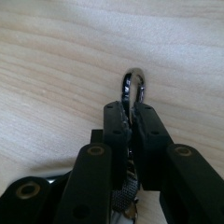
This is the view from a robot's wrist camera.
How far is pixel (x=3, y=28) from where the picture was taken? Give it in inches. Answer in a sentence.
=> The distance between the lens and pixel (x=3, y=28) is 5 in.
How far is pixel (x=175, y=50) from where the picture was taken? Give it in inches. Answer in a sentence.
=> The distance between the lens and pixel (x=175, y=50) is 5 in.
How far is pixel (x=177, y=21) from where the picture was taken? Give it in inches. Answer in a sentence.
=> The distance between the lens and pixel (x=177, y=21) is 5 in.
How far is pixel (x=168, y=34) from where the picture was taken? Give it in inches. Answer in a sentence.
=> The distance between the lens and pixel (x=168, y=34) is 5 in.
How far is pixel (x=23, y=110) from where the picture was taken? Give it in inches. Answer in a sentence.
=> The distance between the lens and pixel (x=23, y=110) is 5 in.
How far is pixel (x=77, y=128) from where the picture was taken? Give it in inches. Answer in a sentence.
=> The distance between the lens and pixel (x=77, y=128) is 5 in.
